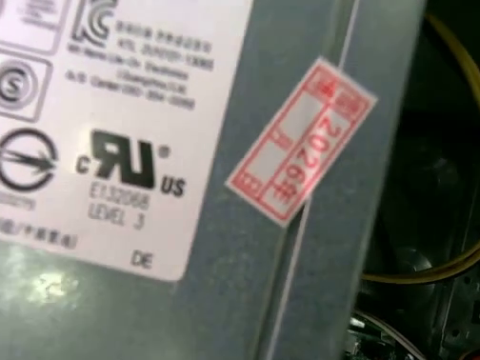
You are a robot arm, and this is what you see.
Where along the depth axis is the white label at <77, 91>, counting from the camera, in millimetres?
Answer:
Roughly 35 mm from the viewpoint.
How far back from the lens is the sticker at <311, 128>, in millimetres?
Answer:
Roughly 35 mm from the viewpoint.
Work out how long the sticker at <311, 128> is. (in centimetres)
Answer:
That's around 1.5 cm.
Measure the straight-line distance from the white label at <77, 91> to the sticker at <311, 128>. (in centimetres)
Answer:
I get 2.2 cm.
